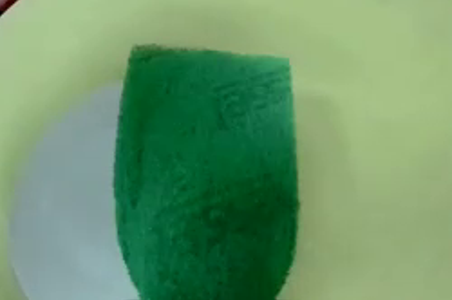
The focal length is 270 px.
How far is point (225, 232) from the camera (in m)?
0.071
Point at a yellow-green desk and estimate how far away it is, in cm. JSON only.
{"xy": [451, 205], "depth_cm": 12.9}
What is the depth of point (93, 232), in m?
0.147
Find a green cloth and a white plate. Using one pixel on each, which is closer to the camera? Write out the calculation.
Green cloth: pixel (203, 187), depth ≈ 7.0 cm
White plate: pixel (56, 232), depth ≈ 14.8 cm
Comparison: 7.0 < 14.8
Closer: green cloth
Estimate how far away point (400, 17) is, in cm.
18.1
